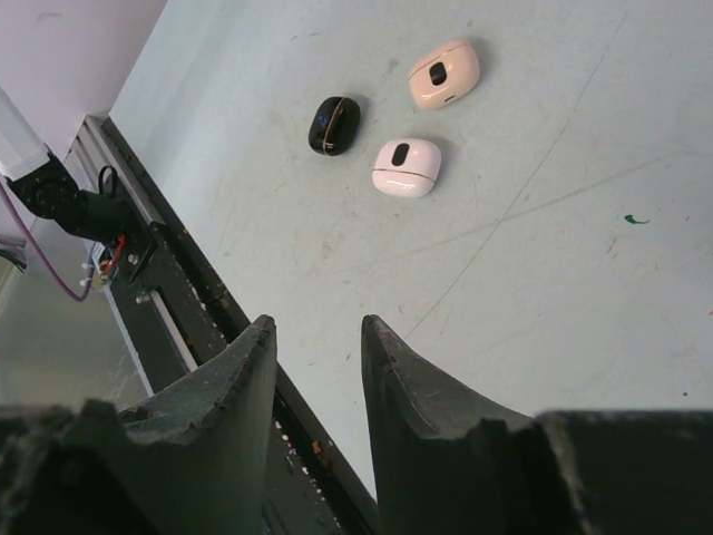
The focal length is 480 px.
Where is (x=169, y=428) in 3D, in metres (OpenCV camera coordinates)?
(-0.027, 0.023, 0.066)

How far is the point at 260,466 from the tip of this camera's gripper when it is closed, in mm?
44

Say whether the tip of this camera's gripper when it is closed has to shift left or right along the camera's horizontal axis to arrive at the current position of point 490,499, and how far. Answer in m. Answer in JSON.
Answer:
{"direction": "right", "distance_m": 0.026}

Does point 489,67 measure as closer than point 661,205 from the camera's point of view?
No

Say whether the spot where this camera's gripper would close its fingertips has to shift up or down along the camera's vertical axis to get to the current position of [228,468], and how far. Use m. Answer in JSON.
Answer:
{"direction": "down", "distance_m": 0.018}

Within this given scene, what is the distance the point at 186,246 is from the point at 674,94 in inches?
18.92

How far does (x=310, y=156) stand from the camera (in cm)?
45.8

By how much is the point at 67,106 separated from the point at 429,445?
939 mm

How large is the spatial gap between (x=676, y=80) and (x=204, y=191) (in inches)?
17.65

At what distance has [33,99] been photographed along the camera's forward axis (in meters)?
0.754

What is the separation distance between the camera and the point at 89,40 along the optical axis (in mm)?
752

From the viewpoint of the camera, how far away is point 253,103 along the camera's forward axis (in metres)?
0.530

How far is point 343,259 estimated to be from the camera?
1.339 ft

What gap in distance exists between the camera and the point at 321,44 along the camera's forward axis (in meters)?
0.482

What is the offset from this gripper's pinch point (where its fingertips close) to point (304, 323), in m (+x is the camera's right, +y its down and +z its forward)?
(-0.034, 0.031, 0.269)

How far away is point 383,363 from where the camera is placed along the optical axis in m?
0.105

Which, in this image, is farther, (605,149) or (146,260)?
(146,260)

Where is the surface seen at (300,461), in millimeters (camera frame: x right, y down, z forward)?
(-46, 158, 386)

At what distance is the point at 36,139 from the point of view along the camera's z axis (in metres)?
0.510

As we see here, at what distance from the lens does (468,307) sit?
1.100 ft

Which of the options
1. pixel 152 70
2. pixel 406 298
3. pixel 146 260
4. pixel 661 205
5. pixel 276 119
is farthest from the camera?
pixel 152 70

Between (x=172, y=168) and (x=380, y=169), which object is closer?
(x=380, y=169)

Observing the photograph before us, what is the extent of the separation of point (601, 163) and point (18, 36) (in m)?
0.826

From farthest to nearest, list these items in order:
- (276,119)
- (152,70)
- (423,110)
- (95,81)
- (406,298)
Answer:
(95,81) > (152,70) > (276,119) > (423,110) > (406,298)

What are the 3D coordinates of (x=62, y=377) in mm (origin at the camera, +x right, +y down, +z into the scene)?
(-426, 159, 660)

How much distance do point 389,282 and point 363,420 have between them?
0.350 feet

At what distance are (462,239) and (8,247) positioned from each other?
88.2 cm
